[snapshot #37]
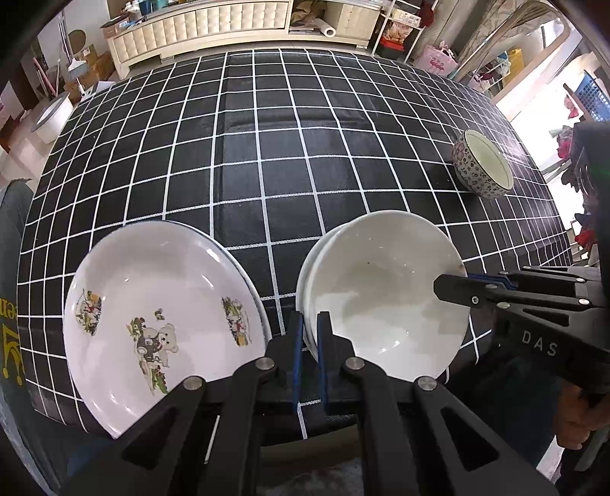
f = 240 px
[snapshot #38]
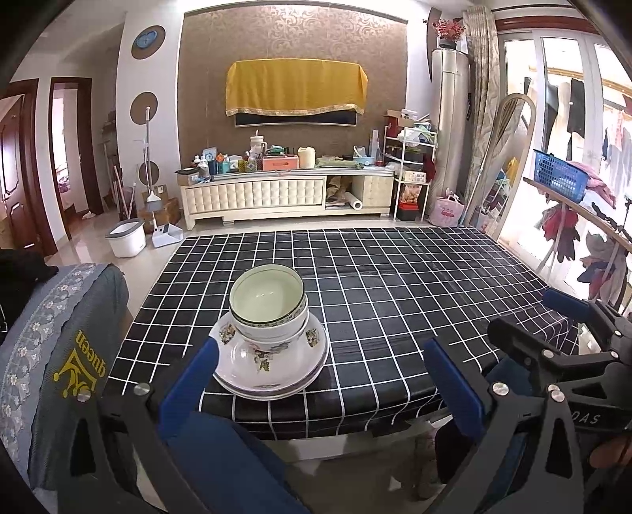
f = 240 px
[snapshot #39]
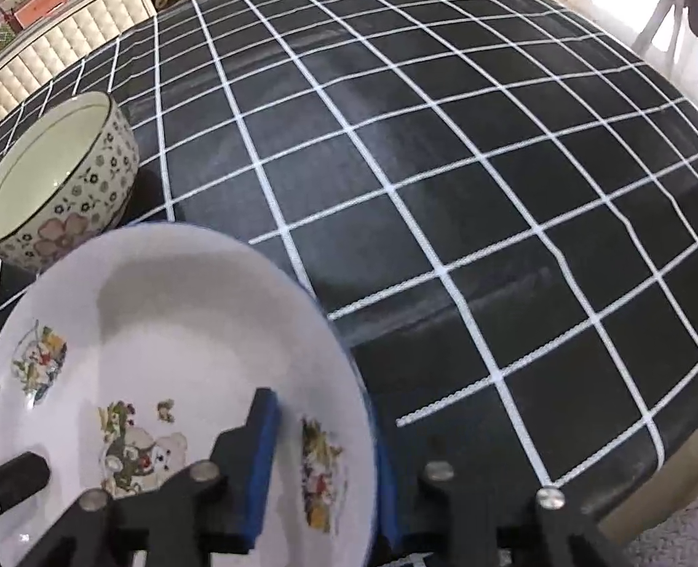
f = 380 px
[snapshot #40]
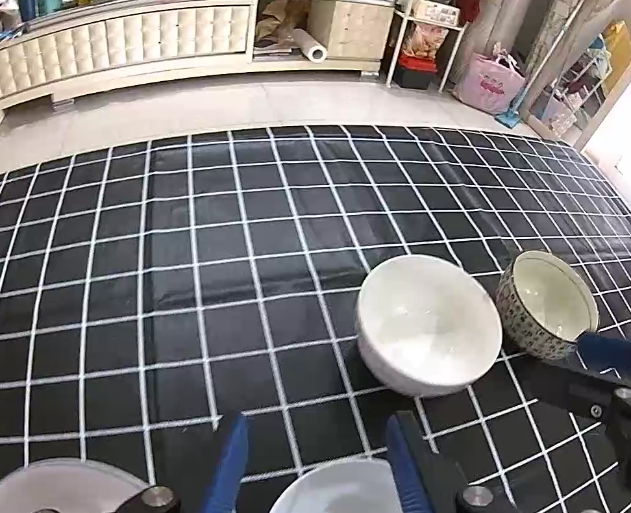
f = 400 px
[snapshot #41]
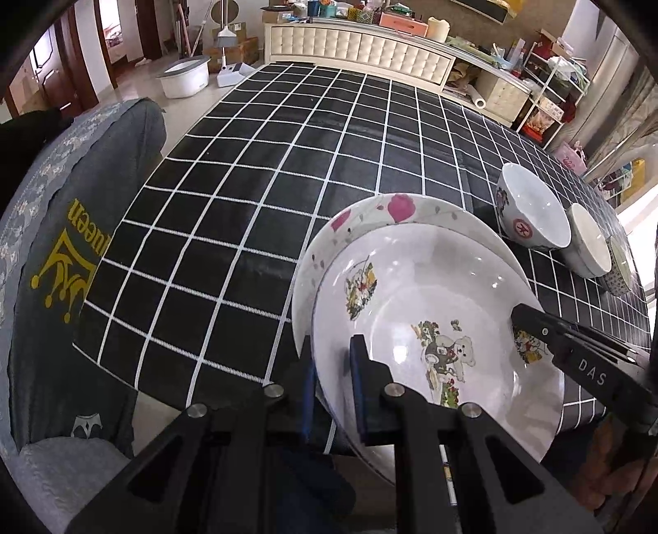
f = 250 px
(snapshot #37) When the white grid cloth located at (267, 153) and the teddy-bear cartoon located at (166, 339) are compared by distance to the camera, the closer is the teddy-bear cartoon.
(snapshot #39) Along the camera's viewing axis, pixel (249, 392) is 12.4 centimeters out.
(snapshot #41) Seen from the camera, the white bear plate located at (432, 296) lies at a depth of 16.4 centimeters.
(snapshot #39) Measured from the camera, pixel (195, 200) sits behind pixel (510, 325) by 4.4 centimeters.
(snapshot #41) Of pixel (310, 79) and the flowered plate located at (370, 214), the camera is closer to the flowered plate located at (370, 214).
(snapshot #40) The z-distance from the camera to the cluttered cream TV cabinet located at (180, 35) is 131.6 centimeters.
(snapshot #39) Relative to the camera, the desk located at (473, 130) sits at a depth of 18.3 centimeters.
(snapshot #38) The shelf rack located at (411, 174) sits 184.4 centimeters from the camera.
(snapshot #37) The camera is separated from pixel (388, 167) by 25.6 centimeters.
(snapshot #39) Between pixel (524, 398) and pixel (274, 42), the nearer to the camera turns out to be pixel (524, 398).
